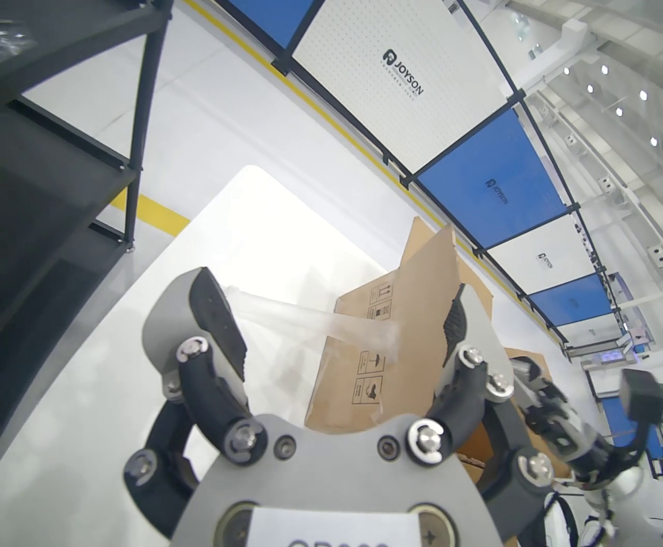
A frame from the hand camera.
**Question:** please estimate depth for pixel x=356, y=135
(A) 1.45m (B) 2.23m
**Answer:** (B) 2.23m

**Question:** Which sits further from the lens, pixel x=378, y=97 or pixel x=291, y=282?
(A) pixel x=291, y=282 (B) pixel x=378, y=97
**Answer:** (B) pixel x=378, y=97

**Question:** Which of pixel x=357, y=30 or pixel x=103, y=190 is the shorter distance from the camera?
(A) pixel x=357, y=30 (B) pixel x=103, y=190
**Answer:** (B) pixel x=103, y=190

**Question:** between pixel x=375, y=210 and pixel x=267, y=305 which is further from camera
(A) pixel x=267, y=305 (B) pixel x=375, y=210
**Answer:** (B) pixel x=375, y=210

